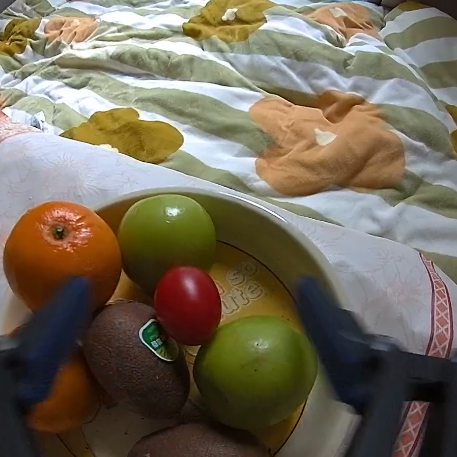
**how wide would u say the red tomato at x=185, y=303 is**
2.7 cm

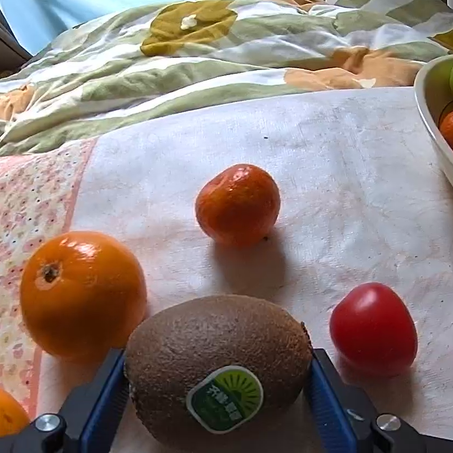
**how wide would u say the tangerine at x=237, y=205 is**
3.7 cm

